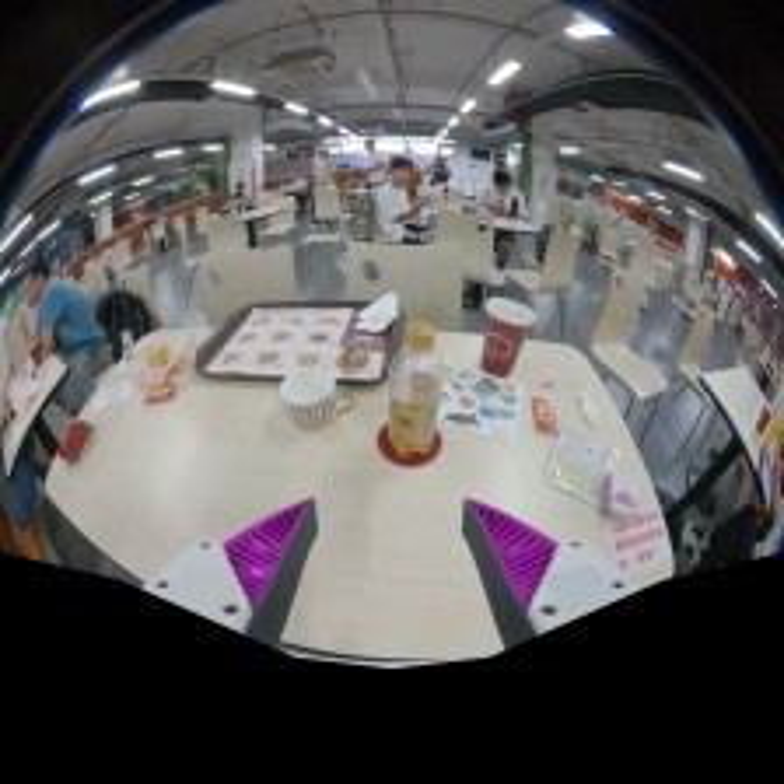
The translation of the red packet at (544,421) that puts it where the tall cup-like container at (418,369) is, in camera coordinates, is 22cm to the left, 7cm up and 14cm back.
From the red packet at (544,421), the spot where the white cup at (313,397) is lies, in the camera's frame, 36cm to the left, 4cm up and 4cm back.
Compared with the tray at (393,337), the red packet sits to the right in the photo.
Pushing the tall cup-like container at (418,369) to the tray at (393,337) moves it, in depth from the camera, farther
